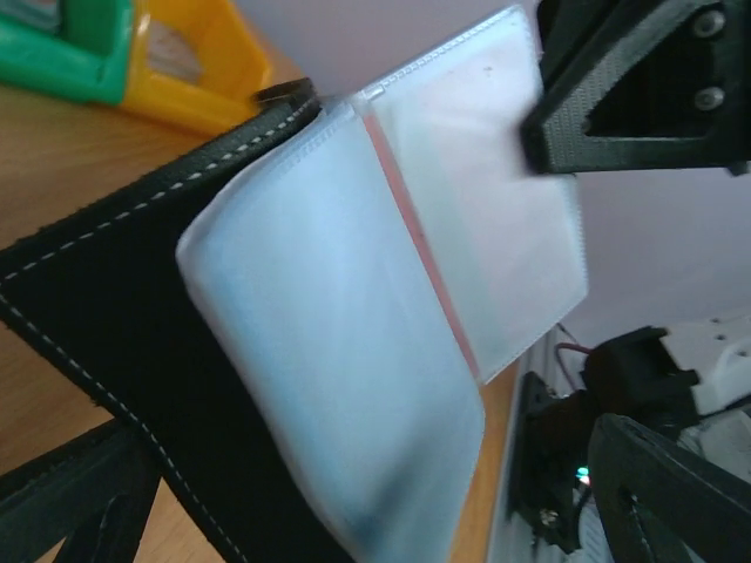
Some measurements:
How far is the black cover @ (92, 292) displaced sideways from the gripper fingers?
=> Estimate: 4.6 centimeters left.
